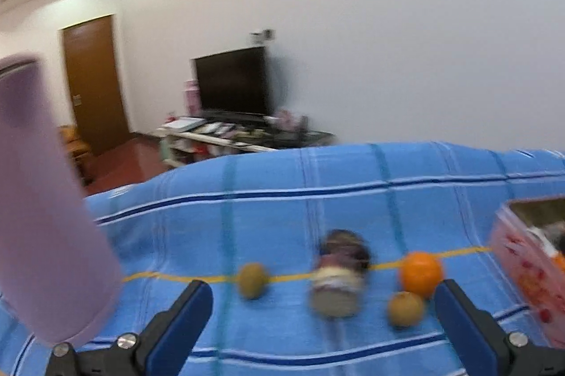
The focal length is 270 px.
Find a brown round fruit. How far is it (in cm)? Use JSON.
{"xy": [405, 309], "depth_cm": 17.0}
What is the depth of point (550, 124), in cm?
86.6
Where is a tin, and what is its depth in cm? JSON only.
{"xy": [535, 275], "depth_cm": 17.0}
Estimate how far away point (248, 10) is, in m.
1.43
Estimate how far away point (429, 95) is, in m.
1.16
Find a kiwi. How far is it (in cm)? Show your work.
Location: (252, 280)
Opposite edges: (240, 268), (264, 292)
Size in pixels = sqrt((264 - 240)^2 + (292 - 268)^2) = 34 px
Actual size ≈ 2.6 cm
Depth = focal length * actual size / size in pixels = 270 * 2.6 / 34 = 20.6 cm
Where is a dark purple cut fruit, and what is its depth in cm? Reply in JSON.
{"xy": [346, 248], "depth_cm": 20.9}
